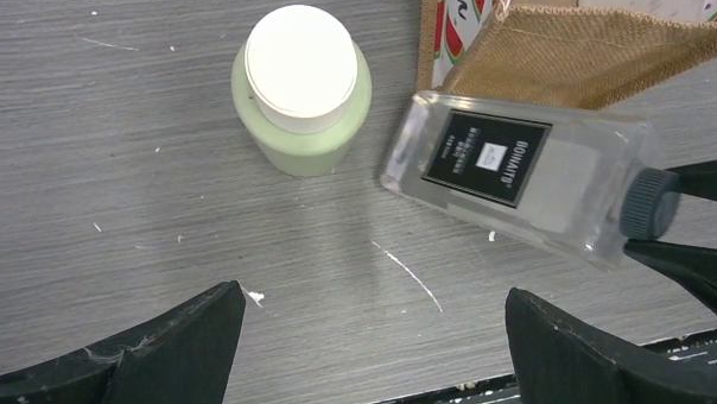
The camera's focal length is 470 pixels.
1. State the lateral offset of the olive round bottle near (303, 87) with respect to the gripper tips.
3.0 cm left
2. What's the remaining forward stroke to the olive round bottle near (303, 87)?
approx. 9.1 cm
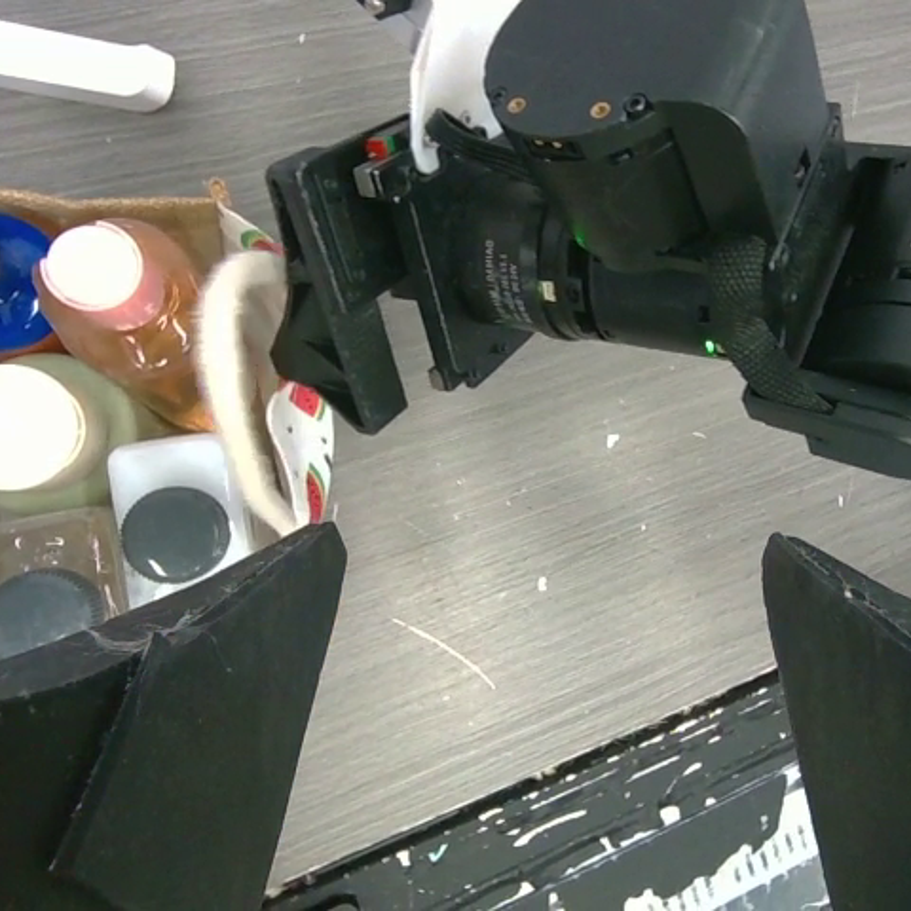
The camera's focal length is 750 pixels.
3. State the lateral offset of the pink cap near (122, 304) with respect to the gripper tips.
14.5 cm left
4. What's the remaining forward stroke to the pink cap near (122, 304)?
approx. 11.4 cm
